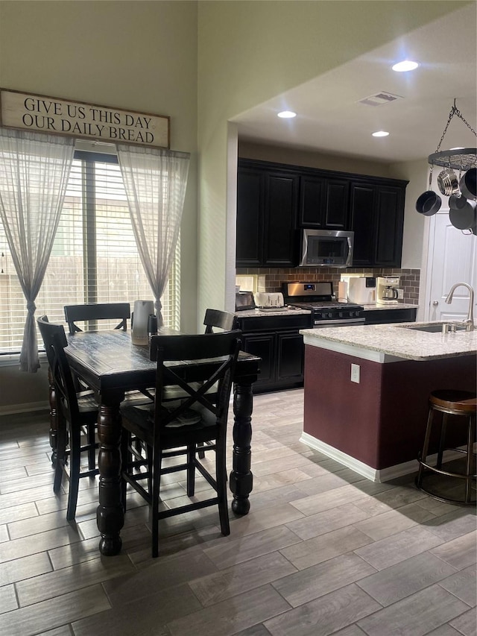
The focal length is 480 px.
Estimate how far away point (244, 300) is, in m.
5.14
